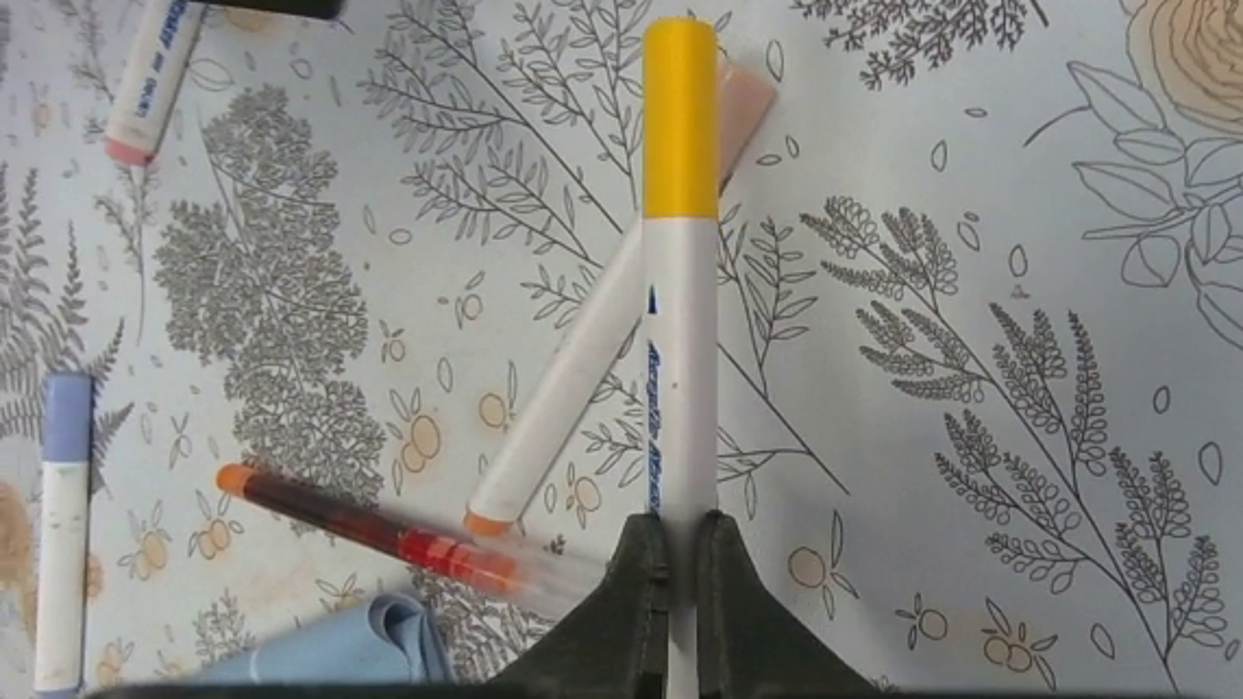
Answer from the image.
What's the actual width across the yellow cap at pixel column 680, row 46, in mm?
About 11 mm, judging by the image.
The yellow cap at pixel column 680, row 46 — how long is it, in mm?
30 mm.
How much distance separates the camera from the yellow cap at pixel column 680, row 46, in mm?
Close to 131 mm.
